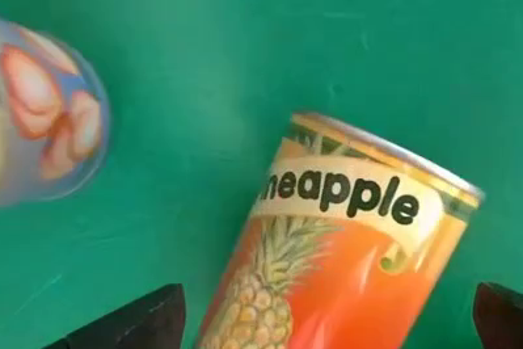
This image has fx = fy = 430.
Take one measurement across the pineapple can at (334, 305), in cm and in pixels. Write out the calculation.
True span ≈ 5.2 cm
Edges: (232, 257), (404, 338)
Apparent span = √((404 − 232)² + (338 − 257)²) = 190 px
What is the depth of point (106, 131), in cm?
16.3
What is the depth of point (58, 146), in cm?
12.8
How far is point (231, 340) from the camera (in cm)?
11.3
